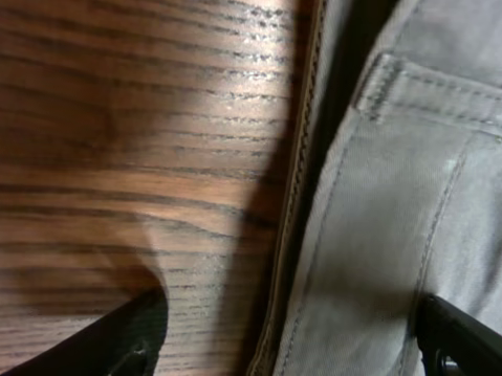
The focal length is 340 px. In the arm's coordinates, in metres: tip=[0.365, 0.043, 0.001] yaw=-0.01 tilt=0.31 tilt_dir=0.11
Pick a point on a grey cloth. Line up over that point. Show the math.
Grey cloth: at (468, 212)
Spot straight below the gripper: (291, 308)
Error right in the image ≈ 0.051 m
Error up in the image ≈ 0.026 m
Image right, in the arm's axes = (cos(yaw), sin(yaw)) = (cos(-0.01), sin(-0.01)) = (1.000, -0.010)
Image up, in the arm's axes = (-sin(yaw), cos(yaw)) = (0.010, 1.000)
Move = error right × image right + error up × image up = 0.051 × (1.000, -0.010) + 0.026 × (0.010, 1.000) = (0.051, 0.025) m
Goal = tip + move = (0.365, 0.043) + (0.051, 0.025) = (0.416, 0.068) m
Distance to move = √(0.051² + 0.025²) = 0.057 m
Lined up before the move (within 0.02 m)? 0.057 ≥ 0.02, so no
